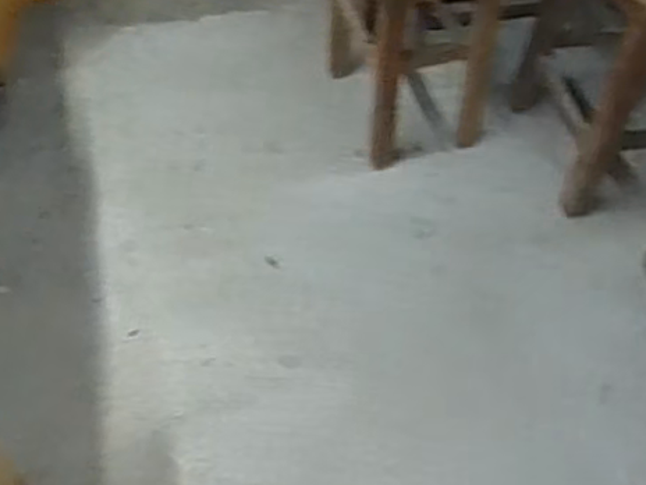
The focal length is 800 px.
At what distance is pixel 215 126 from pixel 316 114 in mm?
211

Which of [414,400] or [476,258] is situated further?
[476,258]

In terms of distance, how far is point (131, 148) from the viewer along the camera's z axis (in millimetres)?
1551

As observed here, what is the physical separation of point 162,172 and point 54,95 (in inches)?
12.68

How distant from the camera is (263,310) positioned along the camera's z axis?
1374 mm

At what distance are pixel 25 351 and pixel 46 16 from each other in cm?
85.3

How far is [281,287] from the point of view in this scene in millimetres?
1409

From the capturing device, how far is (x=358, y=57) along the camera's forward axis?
1634 millimetres

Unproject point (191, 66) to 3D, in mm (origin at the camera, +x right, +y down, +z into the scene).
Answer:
(-287, -384, 1709)

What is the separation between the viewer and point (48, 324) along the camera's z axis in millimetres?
1335

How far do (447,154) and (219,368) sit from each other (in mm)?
631

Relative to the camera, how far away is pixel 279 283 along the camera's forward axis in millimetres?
1413

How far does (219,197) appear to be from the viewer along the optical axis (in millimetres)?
1506

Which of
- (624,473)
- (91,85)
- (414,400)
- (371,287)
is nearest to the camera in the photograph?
(624,473)

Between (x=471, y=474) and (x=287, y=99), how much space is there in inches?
32.73

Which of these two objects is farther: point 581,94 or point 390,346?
point 581,94

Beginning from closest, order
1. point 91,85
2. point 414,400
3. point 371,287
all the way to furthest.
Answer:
point 414,400 → point 371,287 → point 91,85

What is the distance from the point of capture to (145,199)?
148.6 cm

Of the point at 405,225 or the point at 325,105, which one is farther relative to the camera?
the point at 325,105

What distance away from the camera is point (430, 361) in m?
1.363

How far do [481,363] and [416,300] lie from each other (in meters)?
0.157

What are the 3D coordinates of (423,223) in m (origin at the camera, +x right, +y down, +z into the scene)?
(0.189, -0.036, 1.511)

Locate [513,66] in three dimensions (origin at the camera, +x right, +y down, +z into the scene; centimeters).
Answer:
(37.6, -35.0, 158.4)
